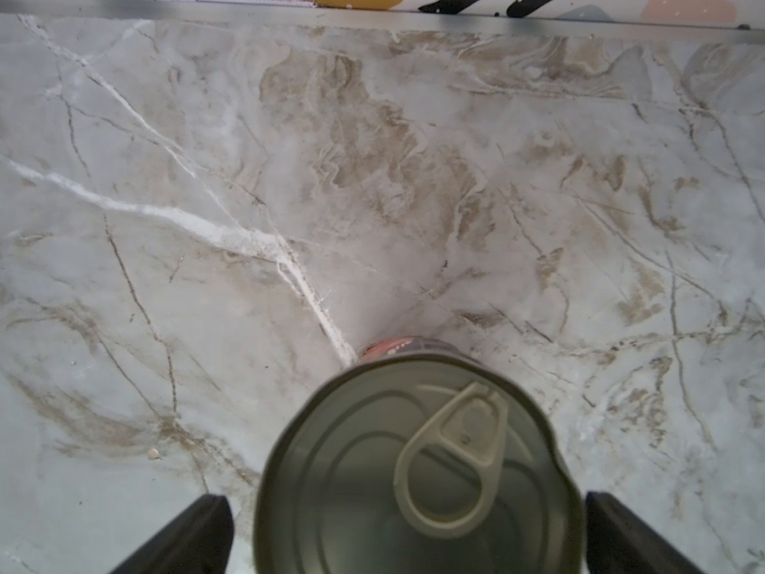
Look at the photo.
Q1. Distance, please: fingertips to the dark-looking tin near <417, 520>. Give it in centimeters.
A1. 1.2

